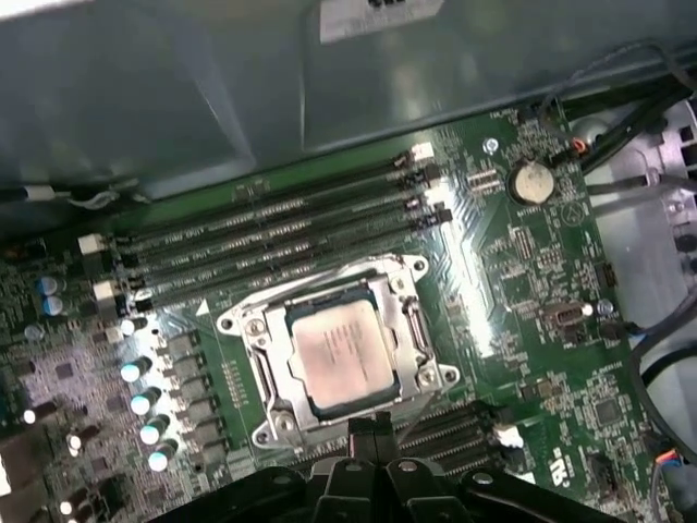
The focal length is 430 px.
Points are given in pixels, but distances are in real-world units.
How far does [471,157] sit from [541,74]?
46mm

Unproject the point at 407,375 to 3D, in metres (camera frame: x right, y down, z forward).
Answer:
(0.029, 0.051, 0.201)

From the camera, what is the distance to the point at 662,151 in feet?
0.789

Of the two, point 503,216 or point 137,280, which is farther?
point 503,216

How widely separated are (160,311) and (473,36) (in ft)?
0.543

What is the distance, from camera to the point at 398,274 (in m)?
0.204

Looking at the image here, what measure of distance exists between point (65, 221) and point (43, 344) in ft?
0.185

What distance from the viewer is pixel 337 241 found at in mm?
203

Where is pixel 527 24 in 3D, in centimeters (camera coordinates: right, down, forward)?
(5.4, -7.2, 12.8)

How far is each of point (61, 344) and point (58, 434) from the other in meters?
0.040

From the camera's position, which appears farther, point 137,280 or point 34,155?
point 137,280

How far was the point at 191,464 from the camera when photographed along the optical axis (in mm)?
198

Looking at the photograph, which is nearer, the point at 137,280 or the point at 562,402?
the point at 137,280

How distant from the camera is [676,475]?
23.4cm

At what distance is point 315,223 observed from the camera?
0.665ft

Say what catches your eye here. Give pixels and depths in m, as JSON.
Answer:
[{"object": "thin silver cpu cover", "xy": [259, 372], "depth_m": 0.199}, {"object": "pale silvery-tan square cpu", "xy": [343, 353], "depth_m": 0.197}]

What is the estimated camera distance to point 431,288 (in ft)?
0.689

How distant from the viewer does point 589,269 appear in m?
0.219
